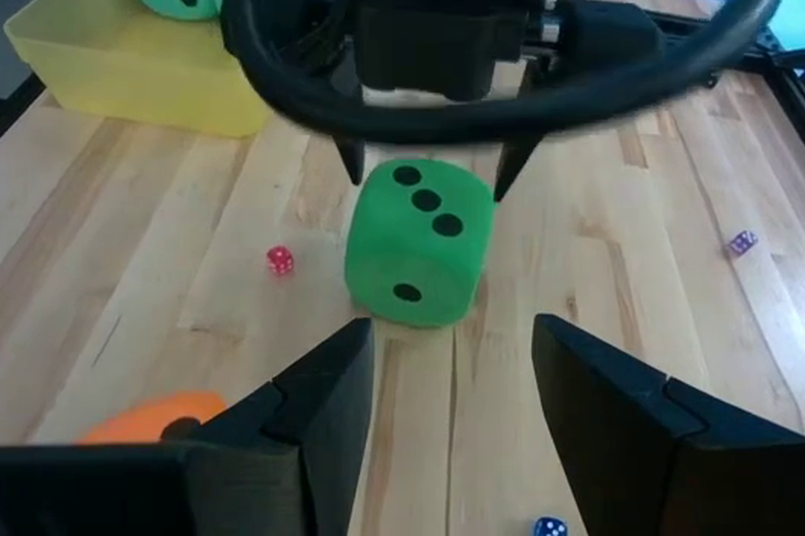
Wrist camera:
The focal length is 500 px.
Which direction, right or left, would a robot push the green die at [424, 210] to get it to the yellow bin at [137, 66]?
left

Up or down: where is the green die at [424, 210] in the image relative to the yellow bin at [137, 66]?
down

